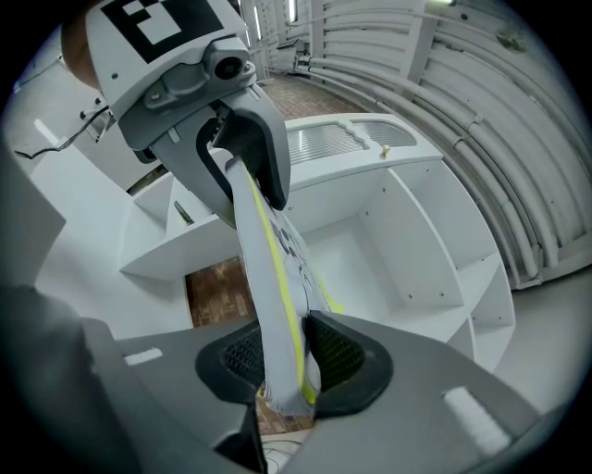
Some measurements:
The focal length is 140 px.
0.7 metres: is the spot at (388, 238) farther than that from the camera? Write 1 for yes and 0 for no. 0
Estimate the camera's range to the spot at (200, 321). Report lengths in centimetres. It's roughly 46.5 centimetres from the lens.
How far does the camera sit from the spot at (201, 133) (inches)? Maybe 3.0 inches.
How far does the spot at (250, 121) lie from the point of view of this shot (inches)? Depth: 3.5 inches.
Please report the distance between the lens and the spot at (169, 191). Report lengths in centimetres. The camera is 39.9 centimetres from the spot at (169, 191).
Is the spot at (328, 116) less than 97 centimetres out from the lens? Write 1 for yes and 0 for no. 1
